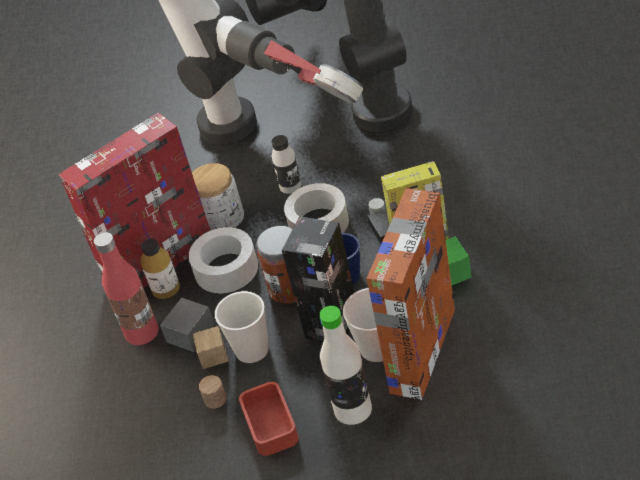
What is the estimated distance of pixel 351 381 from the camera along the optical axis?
1812 mm

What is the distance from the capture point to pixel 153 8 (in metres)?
2.794

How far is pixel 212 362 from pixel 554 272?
0.593 meters

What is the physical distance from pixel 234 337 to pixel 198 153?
57.3 centimetres

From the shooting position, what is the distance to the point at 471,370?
192.1 centimetres

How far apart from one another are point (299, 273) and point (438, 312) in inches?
9.02

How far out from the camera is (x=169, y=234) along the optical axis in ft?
7.029

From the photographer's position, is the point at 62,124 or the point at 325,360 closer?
the point at 325,360

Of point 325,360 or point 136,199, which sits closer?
point 325,360

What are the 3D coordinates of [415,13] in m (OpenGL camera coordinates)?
(0.206, 0.489, -2.614)

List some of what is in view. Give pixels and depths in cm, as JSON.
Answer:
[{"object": "bottle", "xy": [343, 370], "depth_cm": 179.0}, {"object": "can", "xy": [338, 83], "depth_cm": 207.6}]

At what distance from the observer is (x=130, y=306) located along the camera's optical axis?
2006 mm

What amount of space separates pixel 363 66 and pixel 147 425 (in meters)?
0.775

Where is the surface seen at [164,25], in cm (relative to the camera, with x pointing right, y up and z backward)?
(-35.2, 48.6, -273.9)

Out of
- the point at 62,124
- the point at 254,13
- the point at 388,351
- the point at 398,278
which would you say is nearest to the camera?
the point at 398,278

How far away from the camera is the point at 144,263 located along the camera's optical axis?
6.858 ft

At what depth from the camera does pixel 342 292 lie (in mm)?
1956

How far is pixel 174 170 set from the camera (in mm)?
2074
